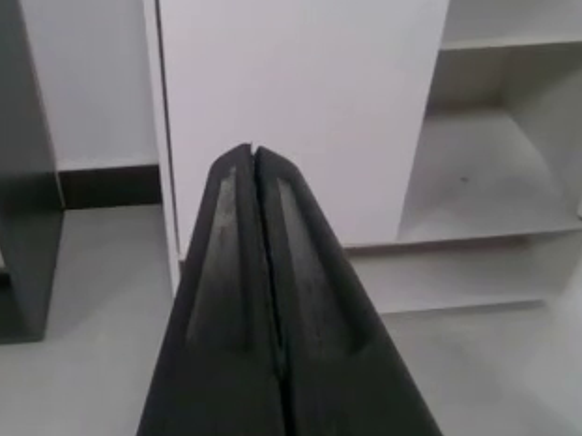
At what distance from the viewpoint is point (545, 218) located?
2.613 feet

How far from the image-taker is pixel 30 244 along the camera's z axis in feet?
2.44

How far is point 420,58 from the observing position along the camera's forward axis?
596 millimetres

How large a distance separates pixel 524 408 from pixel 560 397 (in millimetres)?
49

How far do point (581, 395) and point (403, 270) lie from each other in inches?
9.83

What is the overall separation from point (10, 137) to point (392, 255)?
526 mm

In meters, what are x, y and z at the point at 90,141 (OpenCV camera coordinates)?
(-0.304, -0.116, 0.896)

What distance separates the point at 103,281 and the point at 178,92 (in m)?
0.39

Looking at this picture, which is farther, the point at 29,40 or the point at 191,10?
the point at 29,40

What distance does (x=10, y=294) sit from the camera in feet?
2.55

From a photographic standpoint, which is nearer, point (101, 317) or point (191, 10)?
point (191, 10)

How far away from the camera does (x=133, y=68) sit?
0.83m

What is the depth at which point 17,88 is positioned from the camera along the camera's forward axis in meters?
0.72

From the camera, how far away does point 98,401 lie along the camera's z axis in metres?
0.72

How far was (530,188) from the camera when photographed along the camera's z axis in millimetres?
832

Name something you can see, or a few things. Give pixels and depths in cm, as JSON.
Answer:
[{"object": "closed door", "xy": [309, 17], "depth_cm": 54.8}]

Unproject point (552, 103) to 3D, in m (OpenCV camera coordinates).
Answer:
(0.331, -0.147, 0.835)
